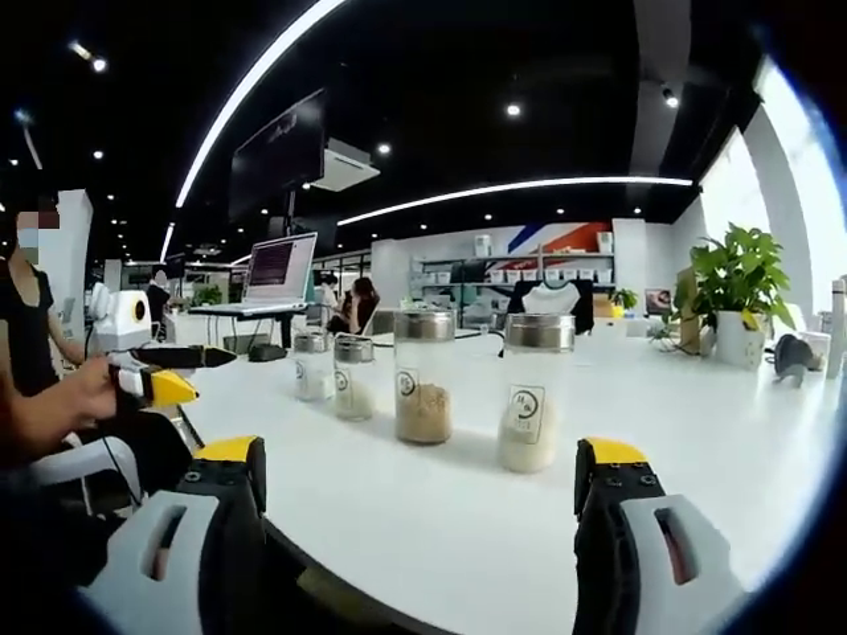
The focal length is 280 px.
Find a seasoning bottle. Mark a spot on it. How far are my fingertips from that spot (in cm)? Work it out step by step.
Where the fingertips would meet: pixel (444, 431), depth ≈ 12.8 cm
Seasoning bottle: pixel (425, 334), depth ≈ 22.8 cm
Ahead = object depth - fingertip depth = 22.8 - 12.8 = 10.0 cm
Right of the fingertips ≈ -0.8 cm
Down from the fingertips ≈ -4.2 cm
Distance = √(ahead² + right² + down²) = √(10.0² + (-0.8)² + (-4.2)²) = 10.9 cm
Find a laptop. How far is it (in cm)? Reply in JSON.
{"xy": [281, 261], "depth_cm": 87.5}
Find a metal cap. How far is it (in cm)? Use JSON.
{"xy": [539, 331], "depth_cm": 17.3}
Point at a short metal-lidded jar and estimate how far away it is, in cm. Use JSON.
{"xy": [354, 351], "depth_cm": 28.2}
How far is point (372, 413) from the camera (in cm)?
29.7
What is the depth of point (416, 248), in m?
5.740
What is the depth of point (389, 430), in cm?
26.6
